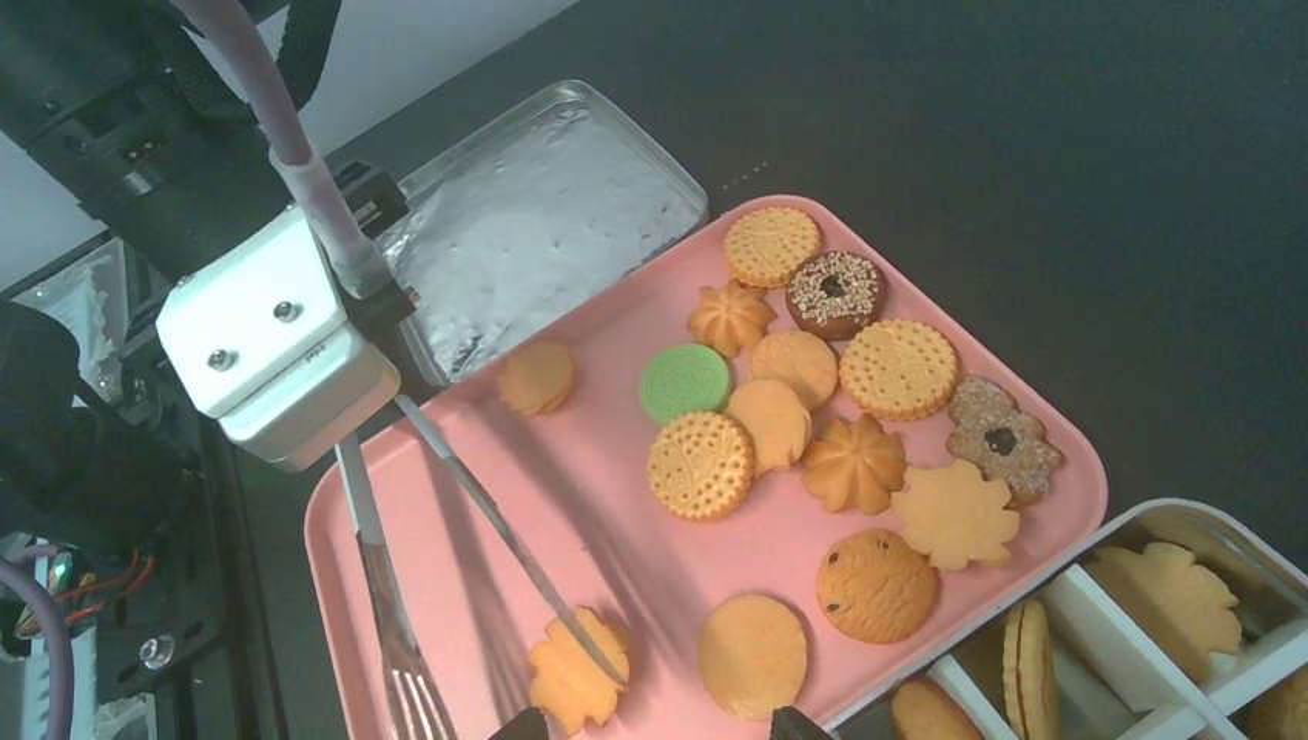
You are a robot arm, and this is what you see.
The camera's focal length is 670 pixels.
Can you estimate how wide the orange flower cookie seen at (733, 315) actually is?
A. 36 millimeters
B. 122 millimeters
C. 54 millimeters
D. 81 millimeters
Answer:
A
Give me the range from the camera to the pink tray.
A. 276 millimeters
B. 140 millimeters
C. 197 millimeters
Answer:
A
In the actual world, the orange flower cookie seen at (733, 315) is how far from the pink tray seen at (651, 566)?
A. 31 millimeters
B. 48 millimeters
C. 119 millimeters
D. 76 millimeters
Answer:
C
